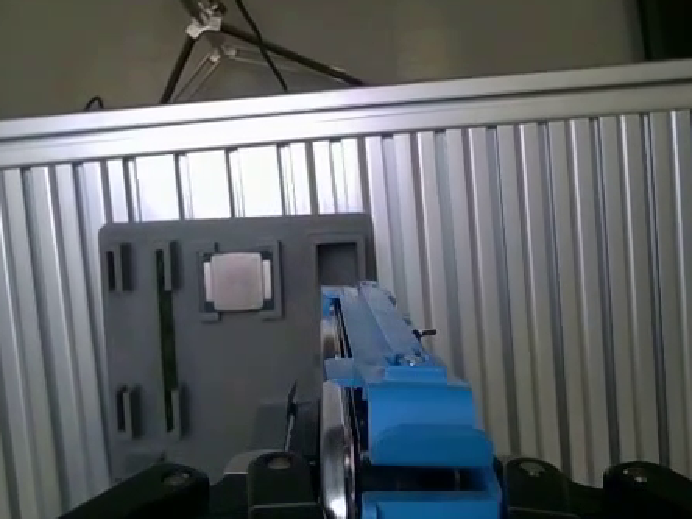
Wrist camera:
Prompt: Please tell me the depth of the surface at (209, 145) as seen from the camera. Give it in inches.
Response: It's 18.0in away.

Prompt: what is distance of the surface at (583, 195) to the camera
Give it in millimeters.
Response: Estimated at 476mm.

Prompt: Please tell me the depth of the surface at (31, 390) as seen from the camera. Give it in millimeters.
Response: 468mm from the camera.

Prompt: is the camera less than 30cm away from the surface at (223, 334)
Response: No

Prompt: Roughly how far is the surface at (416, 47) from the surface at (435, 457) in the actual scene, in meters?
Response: Close to 1.201m.

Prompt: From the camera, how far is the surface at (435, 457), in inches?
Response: The depth is 4.0in.

